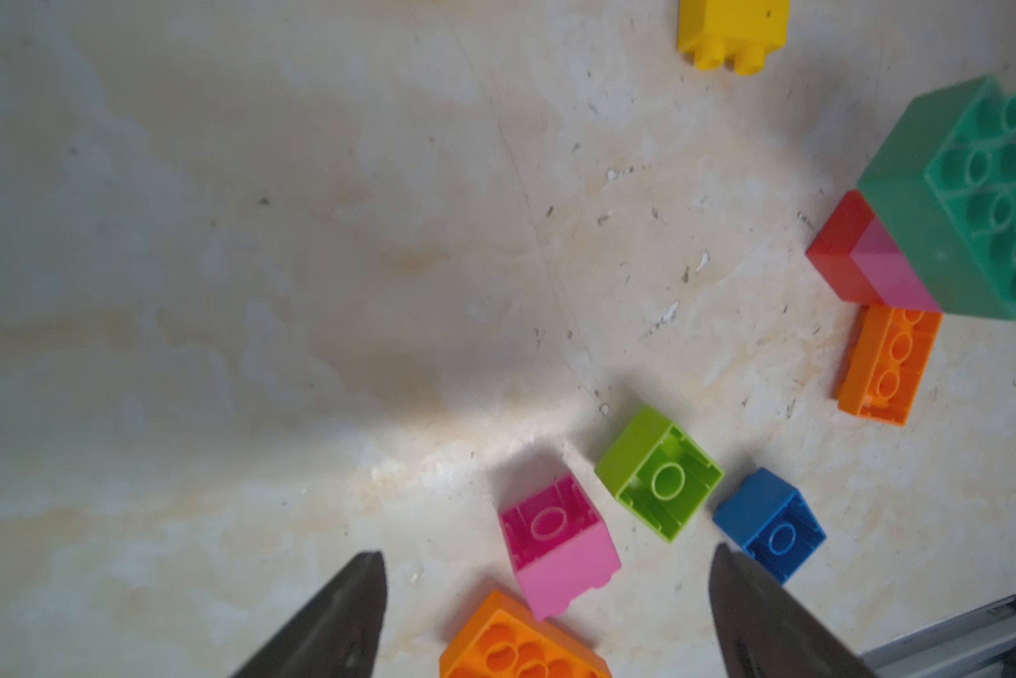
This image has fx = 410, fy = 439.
- Is the pink square plastic brick near column 564, row 556 less than 6 centimeters wide?
A. Yes
B. No
- A.
- The pink square plastic brick near column 564, row 556 needs to end up where the lime square plastic brick near column 658, row 473 is; how far left/right, up/down and forward/back should it go by the camera's axes?
A. right 3.6 centimeters, up 1.7 centimeters, forward 2.2 centimeters
B. left 3.6 centimeters, up 1.7 centimeters, forward 2.2 centimeters
- A.
